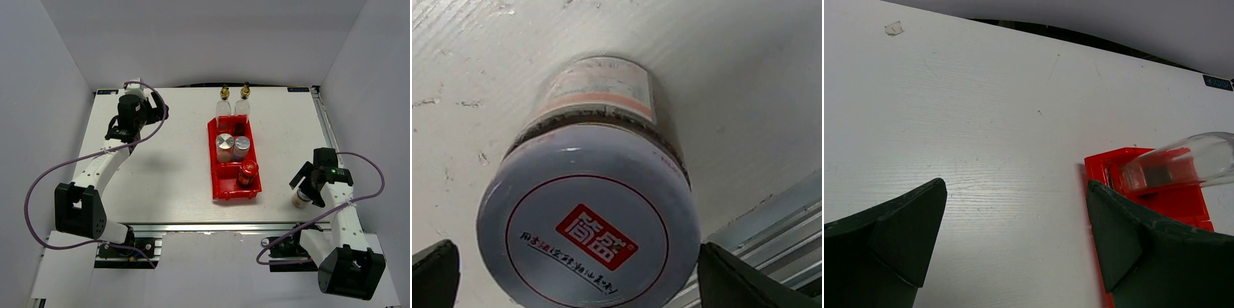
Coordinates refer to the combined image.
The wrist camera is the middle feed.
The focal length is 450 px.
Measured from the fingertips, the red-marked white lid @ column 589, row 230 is 3.4 cm away.
